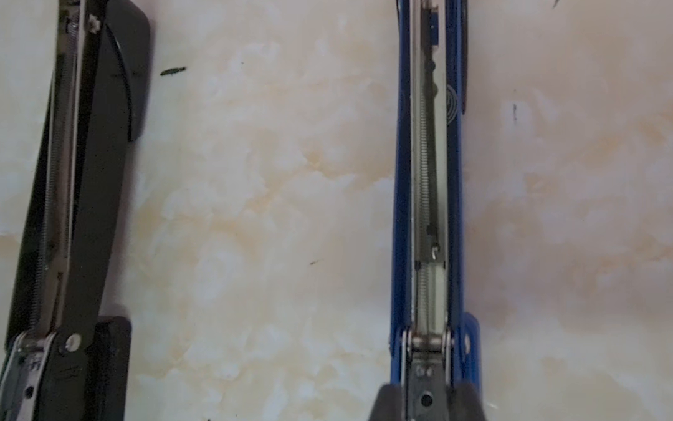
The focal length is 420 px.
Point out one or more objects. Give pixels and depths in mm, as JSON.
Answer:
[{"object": "black stapler", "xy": [75, 195], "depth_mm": 192}]

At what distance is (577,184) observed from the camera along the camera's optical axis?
14.5 cm

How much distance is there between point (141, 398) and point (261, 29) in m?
0.158

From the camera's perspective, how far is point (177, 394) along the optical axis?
7.71 inches

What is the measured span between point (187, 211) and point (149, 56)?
0.077 m

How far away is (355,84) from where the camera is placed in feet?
0.596

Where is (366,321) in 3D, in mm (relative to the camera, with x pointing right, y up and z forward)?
(13, -40, 170)

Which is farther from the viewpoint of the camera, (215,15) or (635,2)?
(215,15)

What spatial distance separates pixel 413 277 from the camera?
0.460 feet

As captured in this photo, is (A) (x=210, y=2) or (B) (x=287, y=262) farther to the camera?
(A) (x=210, y=2)

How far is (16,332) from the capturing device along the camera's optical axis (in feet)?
0.629

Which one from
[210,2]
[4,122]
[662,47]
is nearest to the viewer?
[662,47]

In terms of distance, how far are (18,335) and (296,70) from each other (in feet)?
0.467

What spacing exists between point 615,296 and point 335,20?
0.158 m

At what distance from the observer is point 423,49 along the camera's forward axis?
0.143m

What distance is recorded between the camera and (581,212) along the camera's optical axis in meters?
0.144

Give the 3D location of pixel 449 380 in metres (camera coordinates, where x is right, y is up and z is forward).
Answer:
(0.036, -0.050, 0.132)

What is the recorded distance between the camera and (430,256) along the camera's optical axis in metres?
0.138
